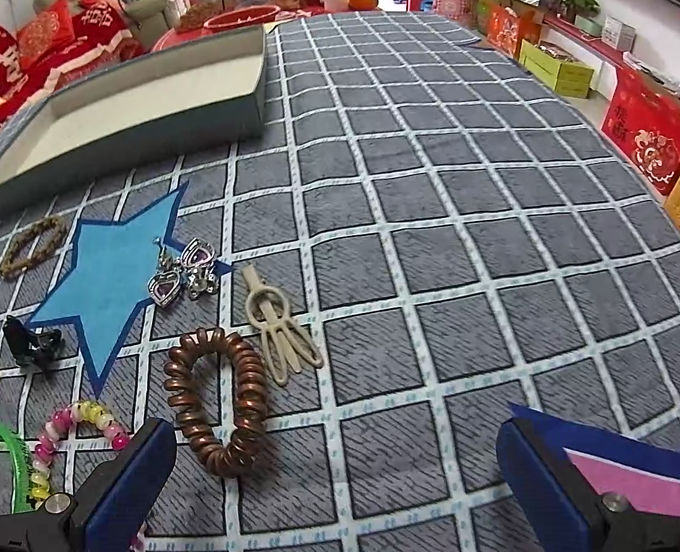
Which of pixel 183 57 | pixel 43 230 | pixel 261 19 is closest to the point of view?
pixel 43 230

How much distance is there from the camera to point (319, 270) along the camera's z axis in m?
0.174

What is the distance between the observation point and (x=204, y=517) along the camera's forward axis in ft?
0.355

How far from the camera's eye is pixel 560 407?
126 mm

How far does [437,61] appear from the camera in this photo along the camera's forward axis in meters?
0.334

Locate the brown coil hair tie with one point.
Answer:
(219,402)

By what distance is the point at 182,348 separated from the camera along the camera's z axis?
0.457 ft

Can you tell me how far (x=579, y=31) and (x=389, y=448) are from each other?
230.6 centimetres

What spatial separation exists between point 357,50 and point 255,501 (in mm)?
409

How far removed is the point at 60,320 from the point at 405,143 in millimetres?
233

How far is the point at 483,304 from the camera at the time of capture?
15.8cm

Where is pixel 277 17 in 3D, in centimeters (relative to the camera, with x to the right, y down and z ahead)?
(-17.2, -74.9, 89.9)

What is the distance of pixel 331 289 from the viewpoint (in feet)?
0.546

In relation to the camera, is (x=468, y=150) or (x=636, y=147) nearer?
(x=468, y=150)

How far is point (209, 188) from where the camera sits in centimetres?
22.0

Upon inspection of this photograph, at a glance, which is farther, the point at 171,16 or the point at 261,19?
the point at 171,16

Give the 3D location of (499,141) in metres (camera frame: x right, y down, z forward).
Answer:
(0.109, -0.095, 0.236)

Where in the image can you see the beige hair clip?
[280, 334]

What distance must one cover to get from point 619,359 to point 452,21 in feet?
1.633
